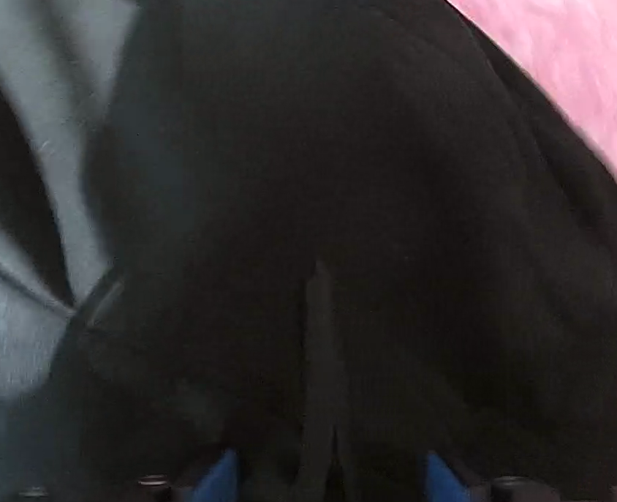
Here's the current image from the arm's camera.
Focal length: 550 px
- pixel (431, 156) distance from viewpoint (millimetres): 214
- pixel (72, 243) distance from lens (millimetres): 165
- camera range to pixel (142, 282) (millimetres): 171
- range to pixel (533, 151) (millimetres): 235
- pixel (96, 389)–pixel (142, 282) distance (millimetres): 37
- pixel (178, 175) to pixel (533, 151) straight line (millimetres): 157
- direct distance pixel (72, 243)–pixel (493, 69) (millimetres): 194
- pixel (493, 69) vs pixel (96, 389) nearer: pixel (96, 389)
